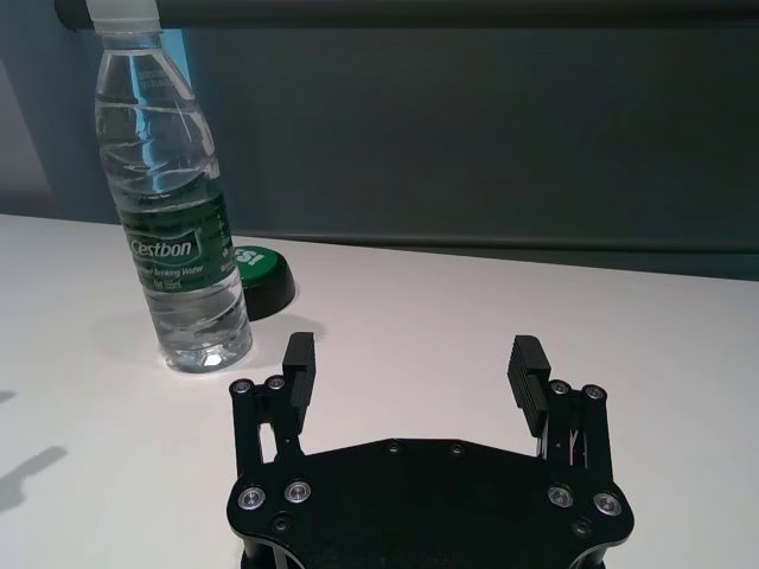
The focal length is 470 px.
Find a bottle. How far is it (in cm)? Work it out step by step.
Pixel: (166, 202)
Edge pixels: (112, 196), (218, 167)
Size in the image = sqrt((218 - 112)^2 + (196 - 167)^2) = 110 px
Physical size: about 6.2 cm
Distance from the camera = focal length * physical size / size in the image = 470 * 6.2 / 110 = 26.5 cm
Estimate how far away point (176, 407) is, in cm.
29.7
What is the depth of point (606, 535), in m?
0.094
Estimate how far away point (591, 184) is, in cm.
76.1
